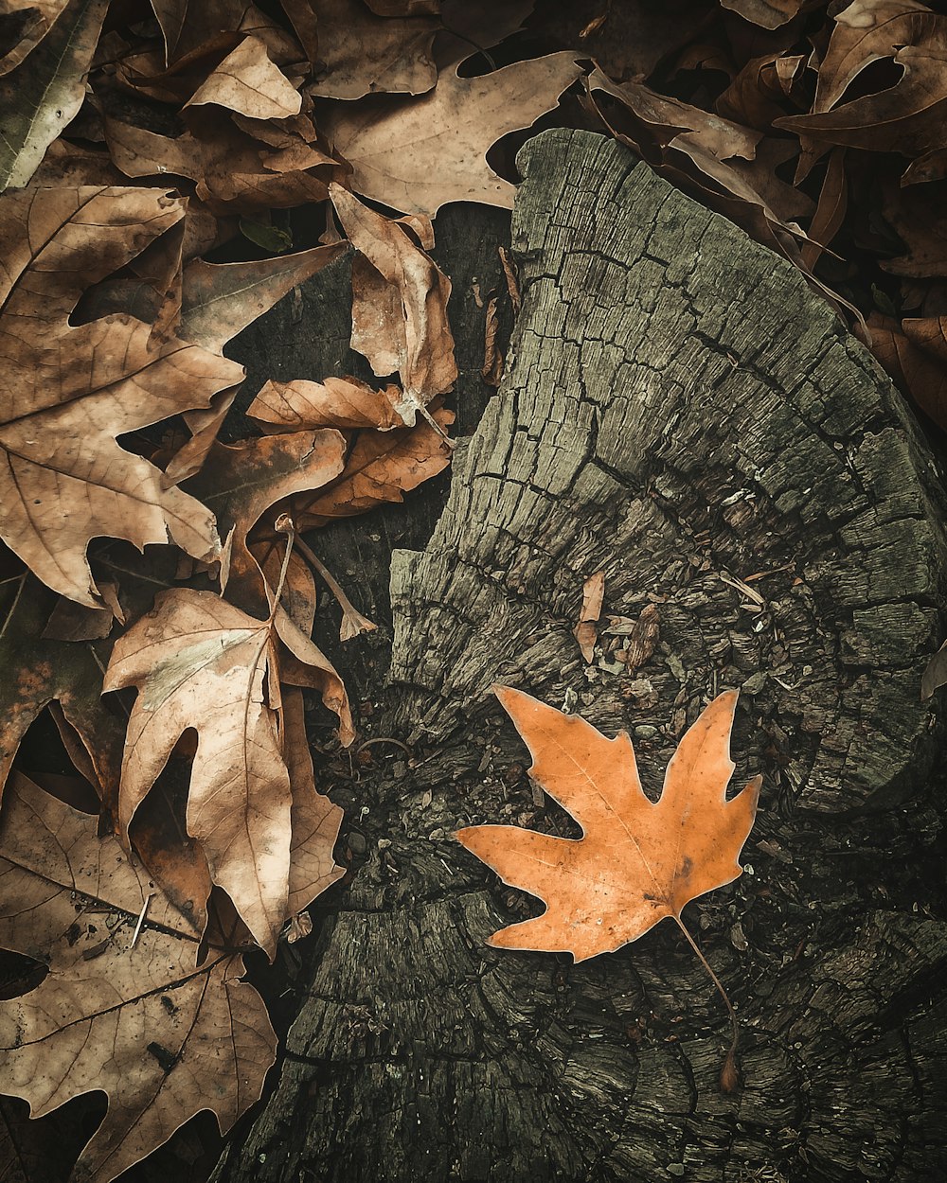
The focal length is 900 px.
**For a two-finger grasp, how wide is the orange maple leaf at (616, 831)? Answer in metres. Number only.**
0.090

